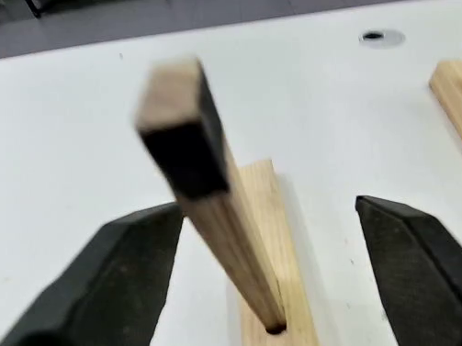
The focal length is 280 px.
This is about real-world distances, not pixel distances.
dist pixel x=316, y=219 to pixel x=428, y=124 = 16.4 cm
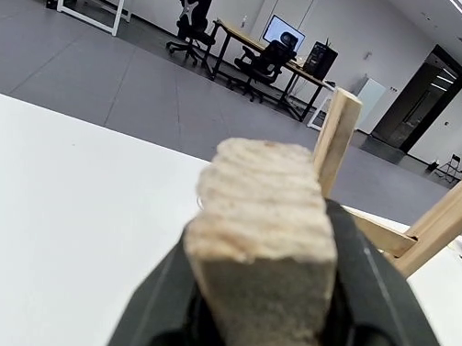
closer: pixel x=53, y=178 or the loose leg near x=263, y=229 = The loose leg near x=263, y=229
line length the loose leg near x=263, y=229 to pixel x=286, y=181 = 1.7 cm
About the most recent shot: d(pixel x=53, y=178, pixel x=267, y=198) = 35.0 cm
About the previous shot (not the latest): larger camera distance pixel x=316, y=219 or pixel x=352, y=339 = Pixel x=316, y=219
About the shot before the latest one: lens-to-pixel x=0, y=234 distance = 25.1 cm
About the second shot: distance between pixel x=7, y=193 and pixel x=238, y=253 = 33.3 cm
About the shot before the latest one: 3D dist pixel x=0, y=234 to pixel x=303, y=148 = 28.1 cm
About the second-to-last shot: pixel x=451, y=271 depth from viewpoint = 5.2 cm
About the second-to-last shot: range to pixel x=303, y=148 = 26.7 cm
